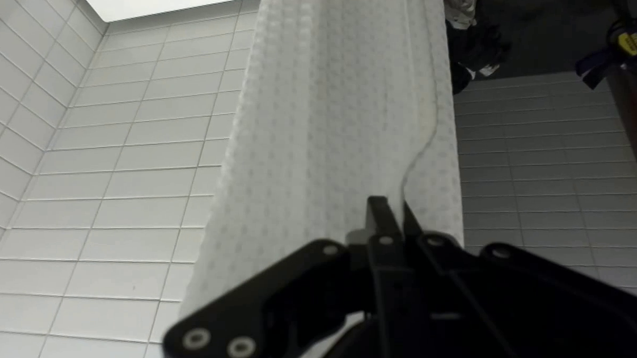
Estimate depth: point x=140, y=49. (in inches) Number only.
47.7
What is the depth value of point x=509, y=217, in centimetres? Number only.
166.8
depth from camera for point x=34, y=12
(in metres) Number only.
1.083
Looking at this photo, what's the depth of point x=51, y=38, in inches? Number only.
44.3
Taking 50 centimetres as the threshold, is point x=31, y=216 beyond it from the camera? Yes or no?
Yes.
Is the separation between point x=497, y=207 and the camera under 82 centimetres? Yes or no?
No.
